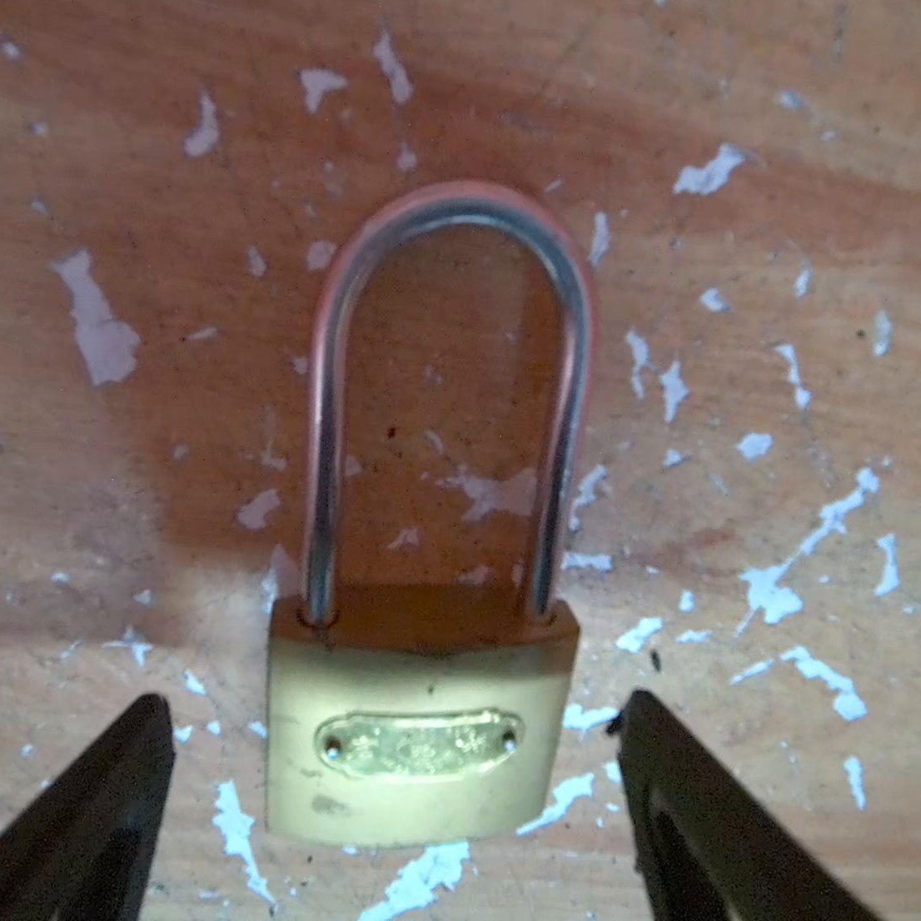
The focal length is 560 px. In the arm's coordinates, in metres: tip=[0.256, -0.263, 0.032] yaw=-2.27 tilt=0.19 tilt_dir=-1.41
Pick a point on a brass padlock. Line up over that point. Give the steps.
Brass padlock: pixel (418, 683)
Going straight down, the gripper lands at: (382, 703)
Error right in the picture ≈ 0.007 m
Error up in the picture ≈ 0.003 m
Picture right, in the arm's axes = (cos(yaw), sin(yaw)) = (cos(-2.27), sin(-2.27)) = (-0.644, -0.765)
Picture up, in the arm's axes = (-sin(yaw), cos(yaw)) = (0.765, -0.644)
Move = error right * picture right + error up * picture up = 0.007 * (-0.644, -0.765) + 0.003 * (0.765, -0.644) = (-0.002, -0.007) m
Goal = tip + move = (0.256, -0.263) + (-0.002, -0.007) = (0.254, -0.270) m
Distance to move = sqrt((-0.002)^2 + (-0.007)^2) = 0.007 m
Lined up already (within 0.02 m)? 0.007 < 0.02, so yes
